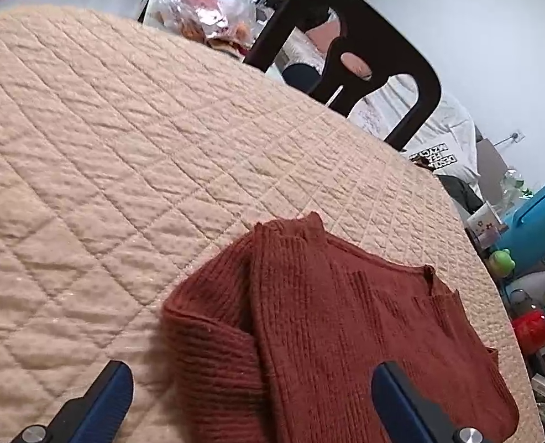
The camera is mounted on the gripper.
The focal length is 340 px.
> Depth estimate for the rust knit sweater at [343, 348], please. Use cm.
Looks like 17.2cm.
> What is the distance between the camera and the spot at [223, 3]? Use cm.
Roughly 111.6cm from the viewpoint.
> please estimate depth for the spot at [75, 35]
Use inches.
Looks like 9.1in.
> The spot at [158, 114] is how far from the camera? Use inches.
The camera is 9.0in from the spot at [158, 114].
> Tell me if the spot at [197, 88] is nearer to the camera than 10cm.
no
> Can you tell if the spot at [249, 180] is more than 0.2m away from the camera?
yes
